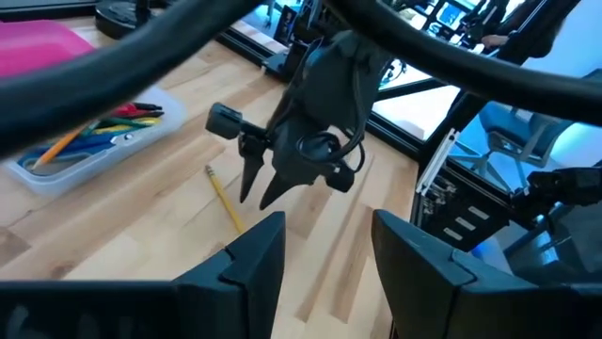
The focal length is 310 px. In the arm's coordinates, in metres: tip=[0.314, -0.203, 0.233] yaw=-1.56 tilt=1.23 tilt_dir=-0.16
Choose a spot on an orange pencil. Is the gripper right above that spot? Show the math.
Orange pencil: pixel (55, 152)
Spot straight below the gripper: below the image
Gap right in the image ≈ -0.204 m
Gap up in the image ≈ 0.190 m
Image right, in the arm's axes = (cos(yaw), sin(yaw)) = (cos(-1.56), sin(-1.56)) = (0.011, -1.000)
Image up, in the arm's axes = (-sin(yaw), cos(yaw)) = (1.000, 0.011)
Move = gap right × image right + gap up × image up = -0.204 × (0.011, -1.000) + 0.190 × (1.000, 0.011) = (0.188, 0.206) m
New position = tip + move = (0.314, -0.203) + (0.188, 0.206) = (0.502, 0.003) m
Distance to move = √(0.188² + 0.206²) = 0.279 m
Lined up (within 0.02 m)? 0.279 ≥ 0.02, so no
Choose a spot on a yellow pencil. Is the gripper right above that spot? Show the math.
Yellow pencil: pixel (218, 187)
Spot straight below the gripper: below the image
Gap right in the image ≈ -0.026 m
Gap up in the image ≈ 0.230 m
Image right, in the arm's axes = (cos(yaw), sin(yaw)) = (cos(-1.56), sin(-1.56)) = (0.011, -1.000)
Image up, in the arm's axes = (-sin(yaw), cos(yaw)) = (1.000, 0.011)
Move = gap right × image right + gap up × image up = -0.026 × (0.011, -1.000) + 0.230 × (1.000, 0.011) = (0.230, 0.029) m
New position = tip + move = (0.314, -0.203) + (0.230, 0.029) = (0.544, -0.174) m
Distance to move = √(0.230² + 0.029²) = 0.232 m
Lined up (within 0.02 m)? 0.232 ≥ 0.02, so no
